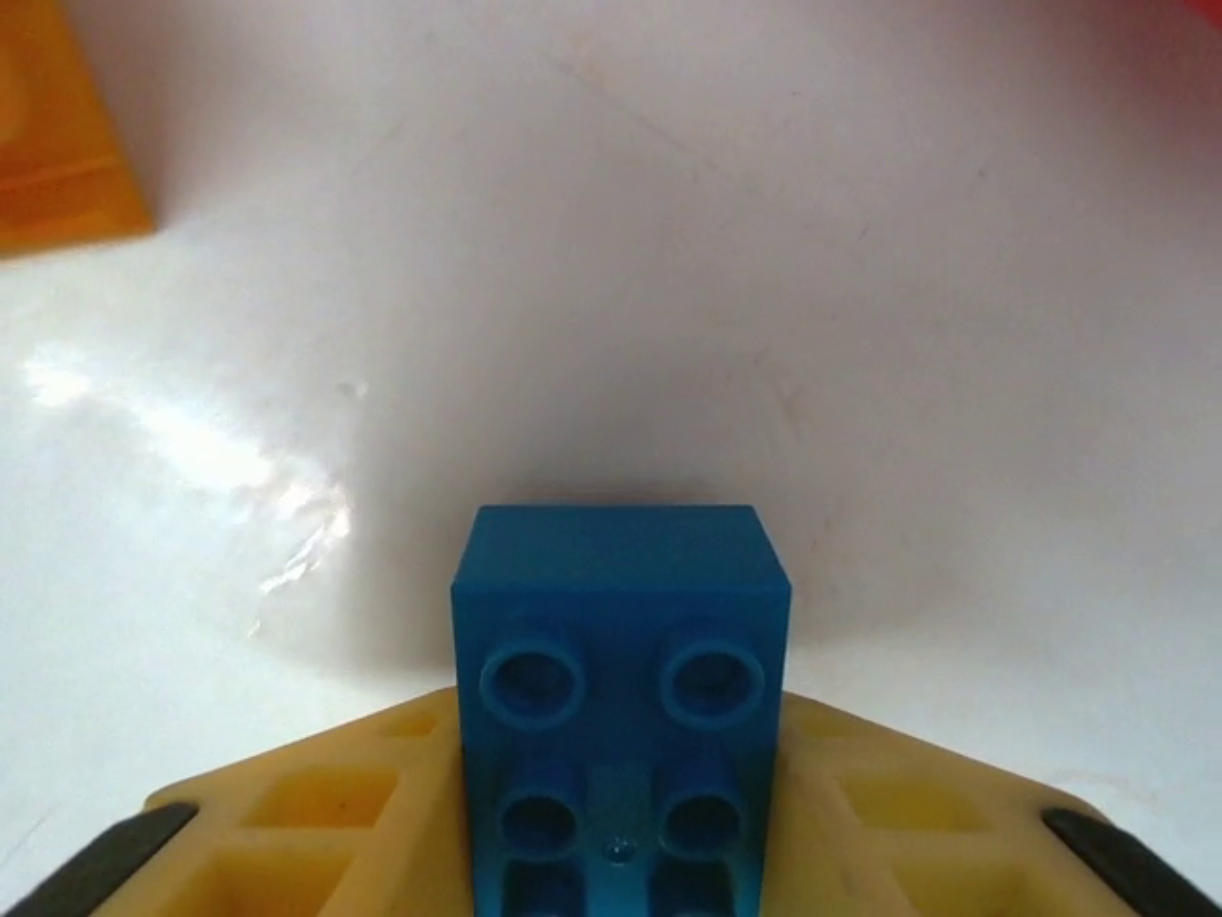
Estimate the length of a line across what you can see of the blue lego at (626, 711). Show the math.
Physical span ≈ 3.1 cm
Opposite edges: (461, 711), (778, 711)
Span in pixels = 778 - 461 = 317 px
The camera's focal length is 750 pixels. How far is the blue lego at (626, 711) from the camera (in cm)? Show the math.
Distance from the camera = focal length × physical span / span in pixels = 750 × 3.1 / 317 = 7.3 cm
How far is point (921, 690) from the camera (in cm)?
11.0
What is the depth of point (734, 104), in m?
0.080
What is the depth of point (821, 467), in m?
0.096
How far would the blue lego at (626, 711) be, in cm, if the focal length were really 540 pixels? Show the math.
Distance from the camera = focal length × physical span / span in pixels = 540 × 3.1 / 317 = 5.3 cm
